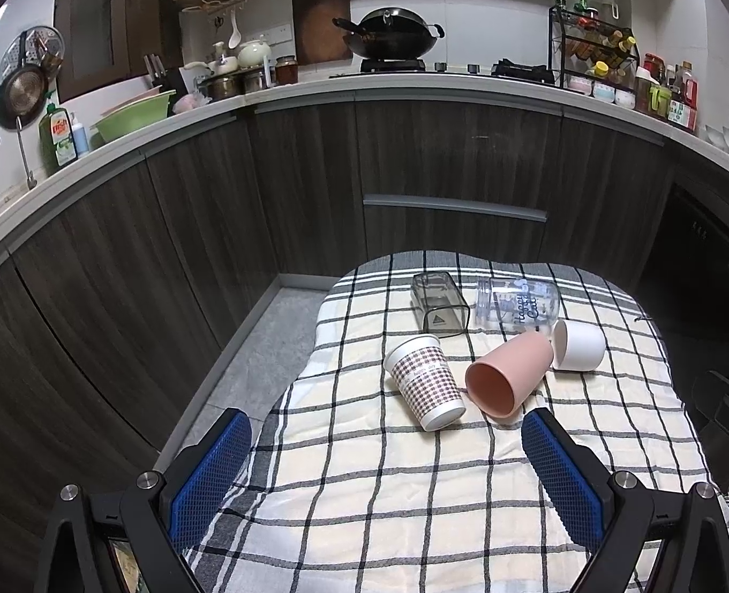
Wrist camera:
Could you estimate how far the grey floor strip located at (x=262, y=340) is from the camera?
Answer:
About 114.3 centimeters
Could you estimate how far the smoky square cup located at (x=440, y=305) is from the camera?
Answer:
About 42.3 centimeters
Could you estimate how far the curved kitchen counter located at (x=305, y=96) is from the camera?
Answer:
About 84.0 centimeters
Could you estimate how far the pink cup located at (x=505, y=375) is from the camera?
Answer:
About 30.5 centimeters
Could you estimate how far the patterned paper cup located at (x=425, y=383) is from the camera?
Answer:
About 32.7 centimeters
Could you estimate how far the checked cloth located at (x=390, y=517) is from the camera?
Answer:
About 26.3 centimeters
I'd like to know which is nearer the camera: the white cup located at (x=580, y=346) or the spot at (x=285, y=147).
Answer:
The white cup located at (x=580, y=346)
